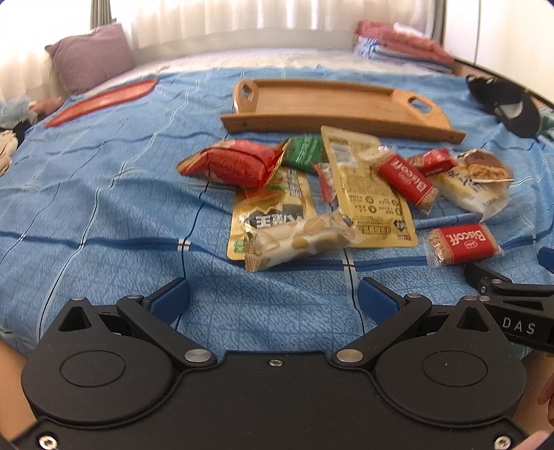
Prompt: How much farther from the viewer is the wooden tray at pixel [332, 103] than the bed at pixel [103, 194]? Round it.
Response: Roughly 22 cm

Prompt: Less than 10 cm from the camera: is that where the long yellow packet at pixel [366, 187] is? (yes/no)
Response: No

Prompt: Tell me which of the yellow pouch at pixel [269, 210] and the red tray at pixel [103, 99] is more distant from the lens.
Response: The red tray

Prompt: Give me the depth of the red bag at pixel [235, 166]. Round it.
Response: Roughly 21 cm

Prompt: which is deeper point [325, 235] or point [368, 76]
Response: Point [368, 76]

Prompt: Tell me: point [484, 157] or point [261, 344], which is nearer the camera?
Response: Point [261, 344]

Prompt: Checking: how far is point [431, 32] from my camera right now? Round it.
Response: Roughly 125 cm

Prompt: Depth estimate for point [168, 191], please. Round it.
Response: Roughly 21 cm

